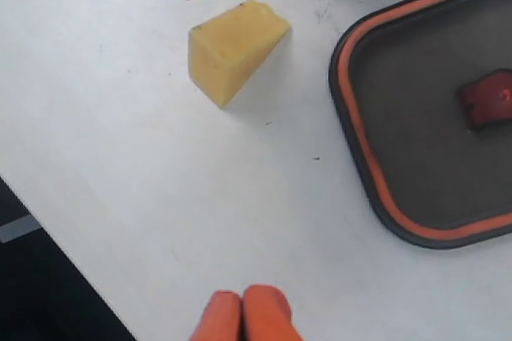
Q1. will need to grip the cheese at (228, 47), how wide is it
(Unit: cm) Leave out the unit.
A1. 4.4

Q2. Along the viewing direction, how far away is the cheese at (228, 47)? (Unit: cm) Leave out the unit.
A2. 29.3

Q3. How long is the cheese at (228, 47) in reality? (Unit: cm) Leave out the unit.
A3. 6.7

